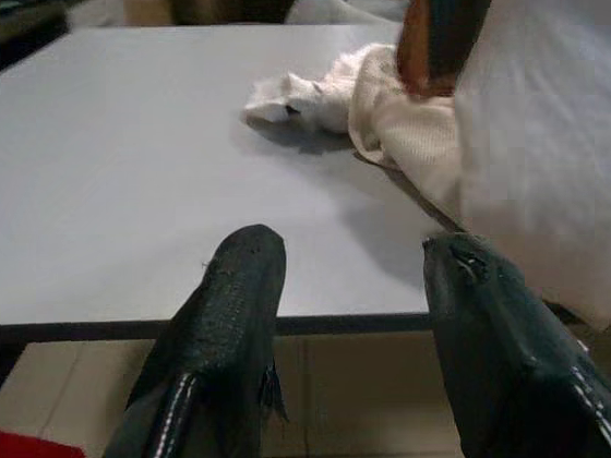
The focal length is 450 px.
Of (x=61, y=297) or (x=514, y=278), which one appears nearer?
(x=514, y=278)

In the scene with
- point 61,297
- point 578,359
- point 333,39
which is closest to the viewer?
point 578,359

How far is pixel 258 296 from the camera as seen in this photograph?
0.236 feet

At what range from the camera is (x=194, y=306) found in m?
0.068

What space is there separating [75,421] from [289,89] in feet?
2.570

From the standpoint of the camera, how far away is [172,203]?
352 mm

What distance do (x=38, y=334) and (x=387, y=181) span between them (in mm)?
271

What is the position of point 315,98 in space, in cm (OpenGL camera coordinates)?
(1.0, 12.7, -43.1)

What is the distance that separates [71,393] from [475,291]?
1028mm

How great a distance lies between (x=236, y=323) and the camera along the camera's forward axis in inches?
2.56

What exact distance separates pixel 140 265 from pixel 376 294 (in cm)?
15.6

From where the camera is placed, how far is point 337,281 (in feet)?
0.925

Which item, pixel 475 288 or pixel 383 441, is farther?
pixel 383 441

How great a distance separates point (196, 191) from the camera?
14.44 inches

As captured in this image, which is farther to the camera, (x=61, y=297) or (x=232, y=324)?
(x=61, y=297)

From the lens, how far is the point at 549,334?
0.062 m

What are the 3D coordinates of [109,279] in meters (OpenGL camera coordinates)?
(-0.125, -0.032, -0.288)

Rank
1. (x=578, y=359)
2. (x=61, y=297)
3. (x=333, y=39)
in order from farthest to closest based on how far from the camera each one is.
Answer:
1. (x=333, y=39)
2. (x=61, y=297)
3. (x=578, y=359)

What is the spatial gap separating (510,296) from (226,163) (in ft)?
1.169

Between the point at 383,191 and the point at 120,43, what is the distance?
0.711 meters

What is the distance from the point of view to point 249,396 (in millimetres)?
66

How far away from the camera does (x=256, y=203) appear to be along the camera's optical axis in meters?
0.352

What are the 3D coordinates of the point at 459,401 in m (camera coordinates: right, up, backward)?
(0.028, -0.031, -0.079)
